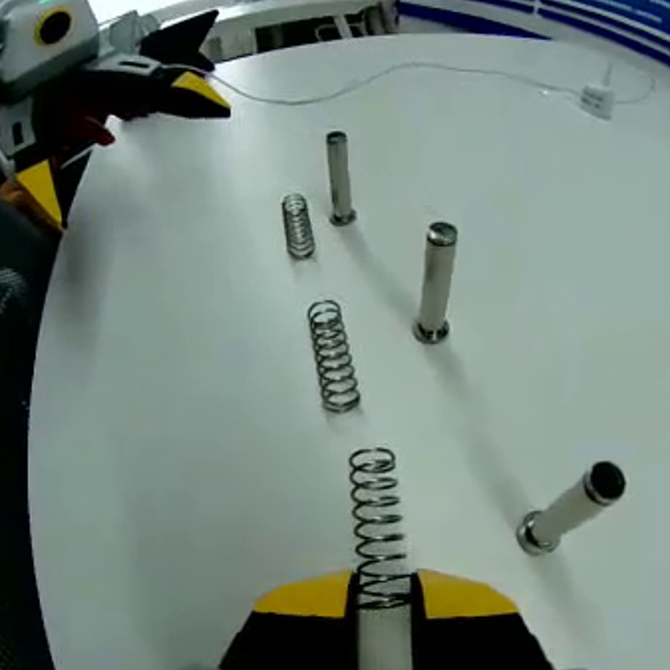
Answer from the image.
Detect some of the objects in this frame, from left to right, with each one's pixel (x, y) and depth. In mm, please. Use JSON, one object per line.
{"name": "silver metal pin", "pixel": [342, 213], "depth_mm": 240}
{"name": "silver metal pin", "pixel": [432, 323], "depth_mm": 184}
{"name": "silver metal pin", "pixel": [539, 531], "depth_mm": 130}
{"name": "white power adapter", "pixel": [597, 100], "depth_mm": 373}

